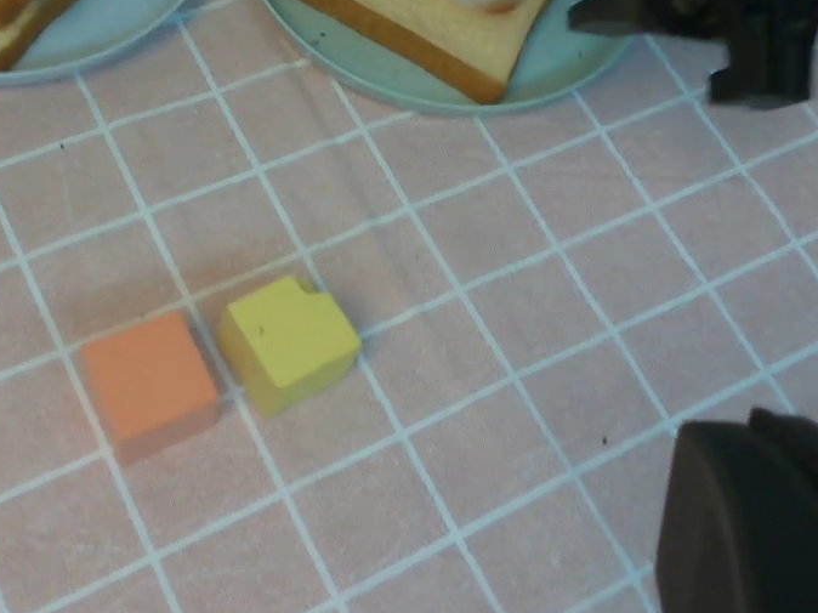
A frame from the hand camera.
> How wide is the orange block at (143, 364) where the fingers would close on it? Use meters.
Best guess: 0.039m.
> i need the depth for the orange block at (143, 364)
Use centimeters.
Roughly 36.9cm.
